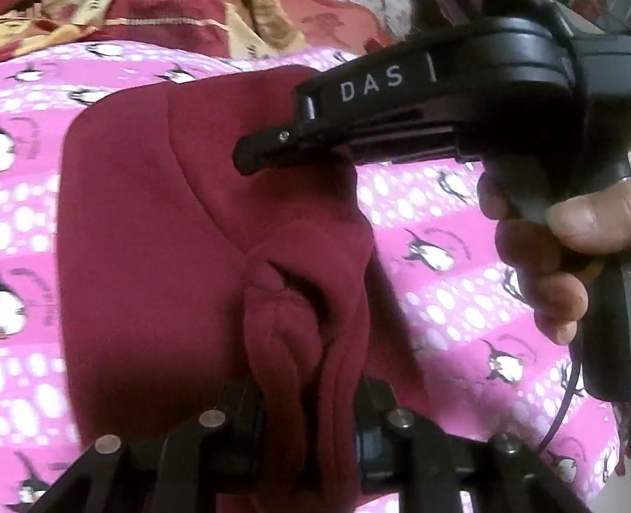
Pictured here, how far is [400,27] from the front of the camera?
0.94 m

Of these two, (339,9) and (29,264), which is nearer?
(29,264)

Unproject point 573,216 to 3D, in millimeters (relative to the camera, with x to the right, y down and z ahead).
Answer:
(81, -13, 87)

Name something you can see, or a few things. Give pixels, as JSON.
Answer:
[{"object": "dark red garment", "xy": [177, 220]}]

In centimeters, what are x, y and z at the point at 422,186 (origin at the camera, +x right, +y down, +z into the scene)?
(12.2, -8.0, 37.8)

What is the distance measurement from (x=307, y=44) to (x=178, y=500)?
34.33 inches

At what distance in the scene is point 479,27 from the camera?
6.6 centimetres

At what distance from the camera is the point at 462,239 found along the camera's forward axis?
35.6 cm

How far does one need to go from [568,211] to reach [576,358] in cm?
5.9

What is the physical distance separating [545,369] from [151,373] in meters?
0.36

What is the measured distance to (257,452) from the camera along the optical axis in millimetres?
69

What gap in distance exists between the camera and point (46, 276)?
0.19 metres

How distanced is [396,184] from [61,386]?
0.36 m

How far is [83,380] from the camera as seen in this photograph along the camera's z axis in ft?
0.39

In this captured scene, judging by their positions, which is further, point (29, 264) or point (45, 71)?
point (45, 71)

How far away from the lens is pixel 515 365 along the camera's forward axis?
0.29 meters

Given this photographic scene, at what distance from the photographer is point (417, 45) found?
0.08 metres

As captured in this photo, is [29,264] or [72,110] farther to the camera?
[72,110]
